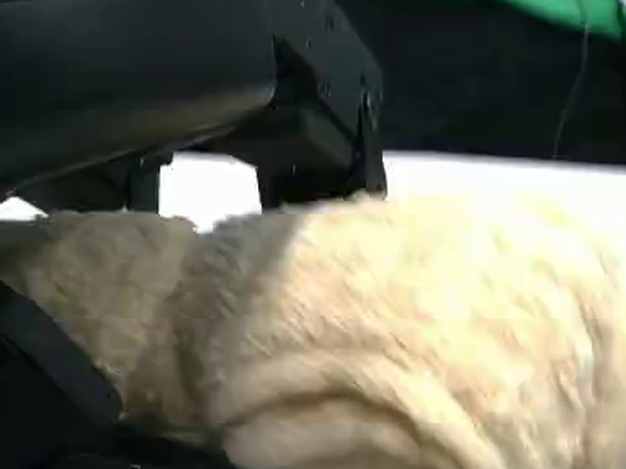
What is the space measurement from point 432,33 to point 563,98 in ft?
0.54

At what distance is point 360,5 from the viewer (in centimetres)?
70.0

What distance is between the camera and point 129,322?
0.09m

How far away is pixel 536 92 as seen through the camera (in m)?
0.73

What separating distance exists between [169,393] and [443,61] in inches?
26.91

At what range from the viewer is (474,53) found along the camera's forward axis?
715mm

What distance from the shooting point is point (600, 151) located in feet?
2.46

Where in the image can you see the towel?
(409, 348)

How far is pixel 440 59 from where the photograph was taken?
2.357 ft

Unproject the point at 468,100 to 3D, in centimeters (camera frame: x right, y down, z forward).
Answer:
(17.2, -14.9, 73.3)

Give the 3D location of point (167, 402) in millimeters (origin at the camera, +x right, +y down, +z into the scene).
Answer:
(-21, 24, 90)

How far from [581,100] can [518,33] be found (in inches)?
4.10

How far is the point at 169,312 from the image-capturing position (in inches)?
3.59

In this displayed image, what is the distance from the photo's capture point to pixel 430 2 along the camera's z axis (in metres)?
0.70
